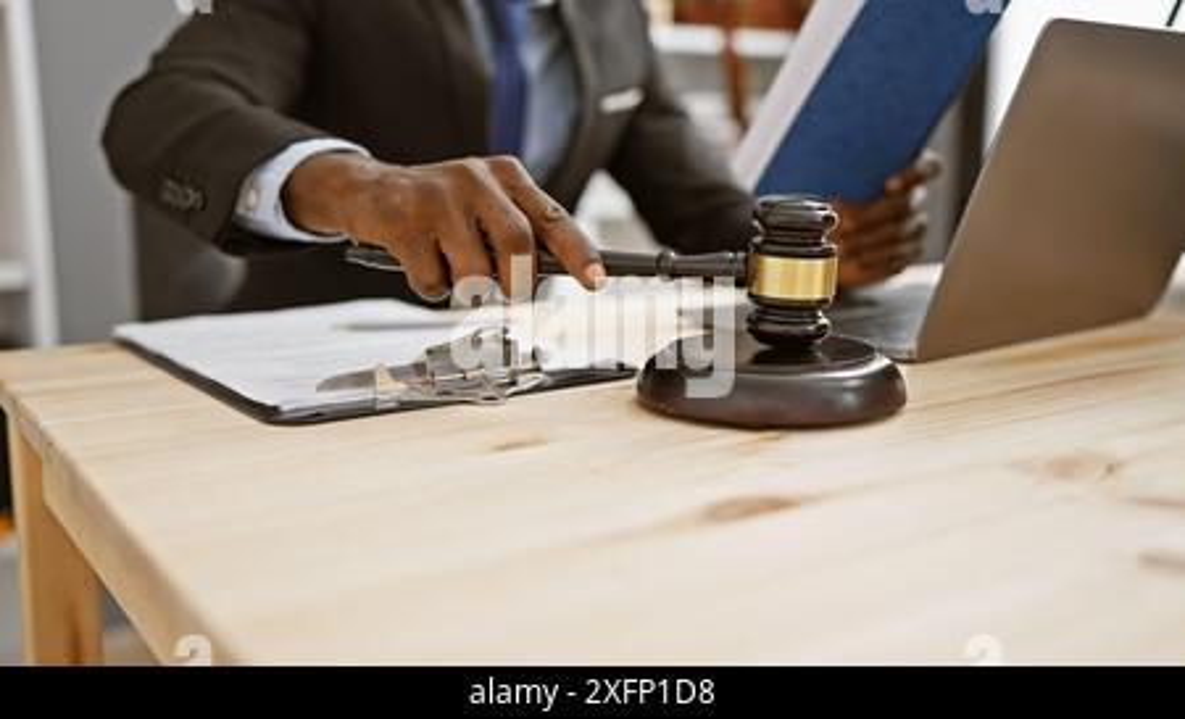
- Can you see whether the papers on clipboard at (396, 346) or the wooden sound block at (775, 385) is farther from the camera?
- the papers on clipboard
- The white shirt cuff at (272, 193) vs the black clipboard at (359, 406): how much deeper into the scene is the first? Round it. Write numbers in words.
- five inches
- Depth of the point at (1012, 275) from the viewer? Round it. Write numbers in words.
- thirty-one inches
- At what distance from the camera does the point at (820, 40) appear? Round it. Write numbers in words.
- thirty-three inches
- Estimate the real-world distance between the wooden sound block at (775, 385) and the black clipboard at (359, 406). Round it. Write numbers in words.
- seven inches
